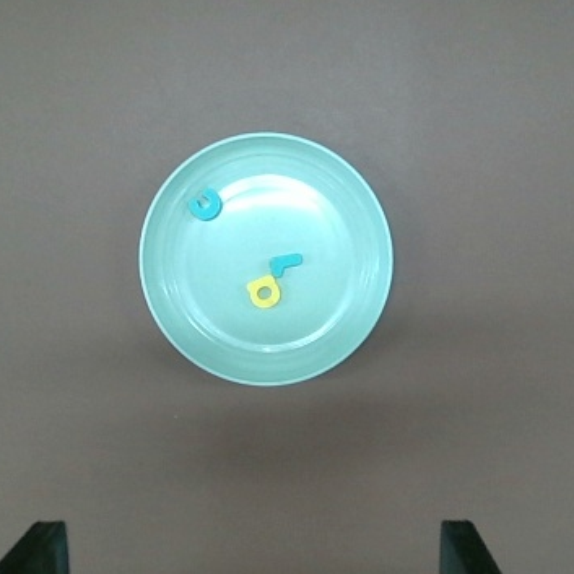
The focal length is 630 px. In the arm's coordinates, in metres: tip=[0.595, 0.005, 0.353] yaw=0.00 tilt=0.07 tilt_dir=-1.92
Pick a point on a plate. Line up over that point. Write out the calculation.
Plate: at (267, 241)
Where the gripper would land: (293, 307)
Error right in the picture ~ -0.020 m
Error up in the picture ~ 0.054 m
Picture right, in the arm's axes = (cos(yaw), sin(yaw)) = (cos(0.00), sin(0.00)) = (1.000, 0.000)
Picture up, in the arm's axes = (-sin(yaw), cos(yaw)) = (0.000, 1.000)
Move = error right * picture right + error up * picture up = -0.020 * (1.000, 0.000) + 0.054 * (0.000, 1.000) = (-0.020, 0.054) m
New position = tip + move = (0.595, 0.005) + (-0.020, 0.054) = (0.575, 0.059) m
Distance to move = sqrt((-0.020)**2 + 0.054**2) = 0.058 m
Lined up to begin with (within 0.02 m)? 0.058 >= 0.02, so no
